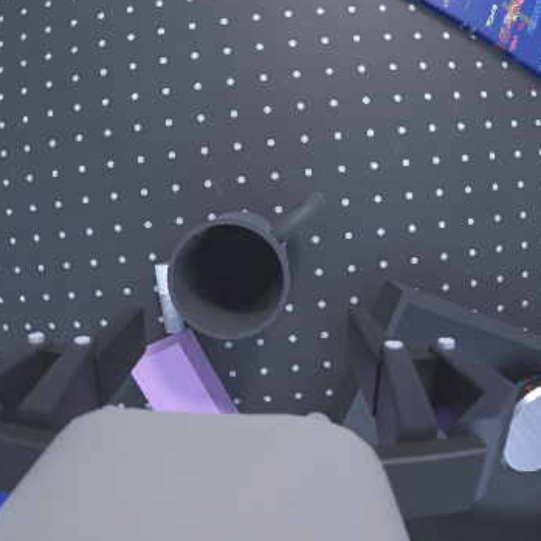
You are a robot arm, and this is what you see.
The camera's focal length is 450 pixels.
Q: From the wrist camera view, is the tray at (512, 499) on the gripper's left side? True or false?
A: false
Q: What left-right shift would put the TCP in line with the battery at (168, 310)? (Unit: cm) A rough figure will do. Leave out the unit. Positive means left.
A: +6
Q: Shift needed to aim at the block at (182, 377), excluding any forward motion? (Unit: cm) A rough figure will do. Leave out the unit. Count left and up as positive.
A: +5, -8
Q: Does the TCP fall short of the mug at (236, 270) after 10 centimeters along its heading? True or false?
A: true
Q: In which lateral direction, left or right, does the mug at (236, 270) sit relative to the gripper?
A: left
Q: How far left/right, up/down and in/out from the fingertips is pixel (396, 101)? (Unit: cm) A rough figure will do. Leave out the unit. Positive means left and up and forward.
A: -10, +11, +17
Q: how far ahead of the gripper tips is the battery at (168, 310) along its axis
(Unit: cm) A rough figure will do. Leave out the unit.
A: 15
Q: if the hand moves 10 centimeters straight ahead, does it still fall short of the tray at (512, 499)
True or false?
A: true
